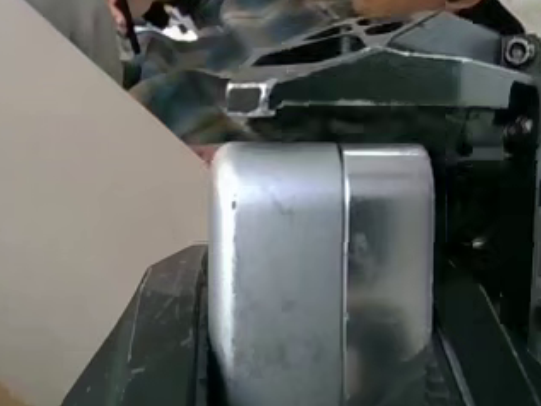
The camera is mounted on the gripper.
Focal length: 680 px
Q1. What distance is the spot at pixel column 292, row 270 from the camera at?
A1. roughly 72 mm

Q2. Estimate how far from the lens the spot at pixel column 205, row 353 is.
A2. roughly 70 mm

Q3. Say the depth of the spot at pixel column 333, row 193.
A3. roughly 73 mm

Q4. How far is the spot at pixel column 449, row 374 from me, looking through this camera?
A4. roughly 67 mm

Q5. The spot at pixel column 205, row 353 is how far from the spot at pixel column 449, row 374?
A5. roughly 25 mm

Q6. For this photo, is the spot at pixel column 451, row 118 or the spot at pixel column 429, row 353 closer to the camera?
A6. the spot at pixel column 429, row 353

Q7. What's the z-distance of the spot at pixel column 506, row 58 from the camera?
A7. roughly 118 mm

